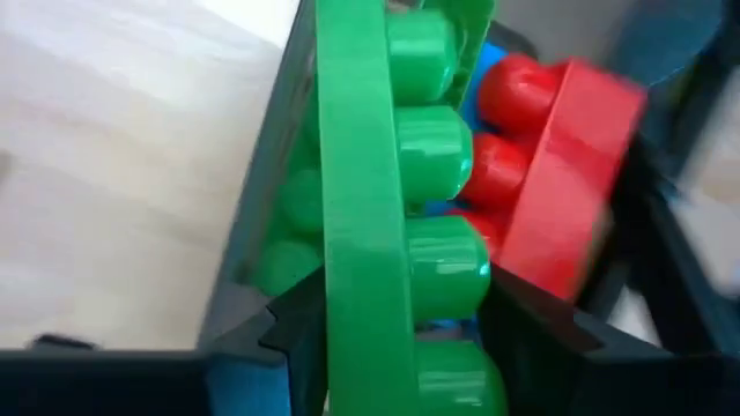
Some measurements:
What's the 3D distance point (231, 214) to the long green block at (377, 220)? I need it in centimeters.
Close to 13.1 cm.
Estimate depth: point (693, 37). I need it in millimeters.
I'd say 210 mm.
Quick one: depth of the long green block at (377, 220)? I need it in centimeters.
Estimated at 7.7 cm.
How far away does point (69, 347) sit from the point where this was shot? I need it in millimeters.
Close to 182 mm.
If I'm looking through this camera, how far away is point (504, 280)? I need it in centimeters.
Roughly 8.9 cm.
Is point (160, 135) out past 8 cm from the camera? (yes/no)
yes
